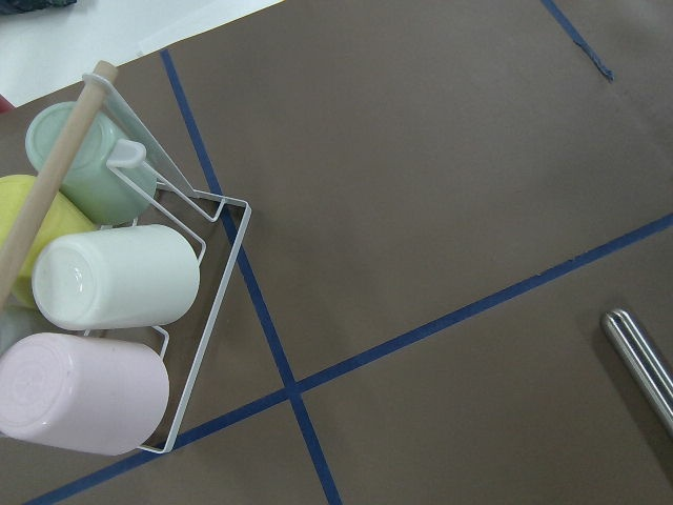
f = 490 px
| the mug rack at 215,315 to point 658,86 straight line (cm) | 47.9 |
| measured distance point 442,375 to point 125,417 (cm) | 24.1 |
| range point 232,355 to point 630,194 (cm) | 38.5 |
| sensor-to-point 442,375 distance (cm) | 40.5 |
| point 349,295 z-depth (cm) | 43.5 |
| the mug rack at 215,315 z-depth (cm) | 43.8 |
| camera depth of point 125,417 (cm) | 29.8 |
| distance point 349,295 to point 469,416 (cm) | 14.0 |
